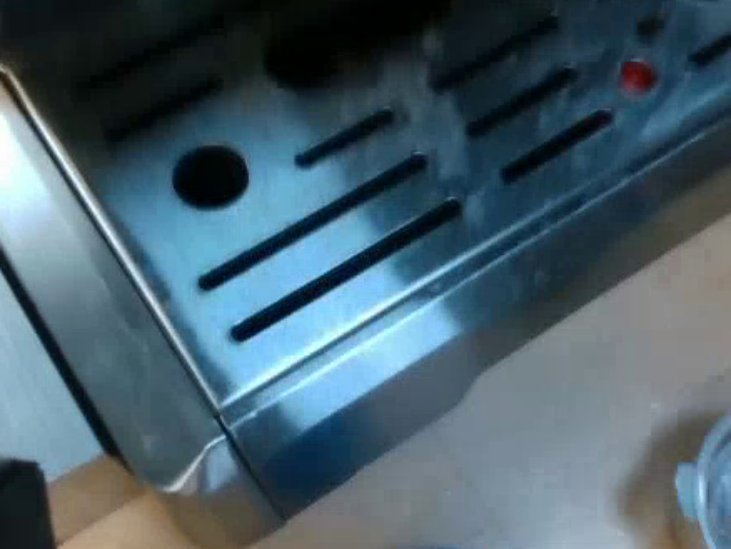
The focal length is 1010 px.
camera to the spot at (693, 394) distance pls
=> 0.298 m
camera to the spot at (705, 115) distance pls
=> 0.264 m
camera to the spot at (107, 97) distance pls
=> 0.265 m
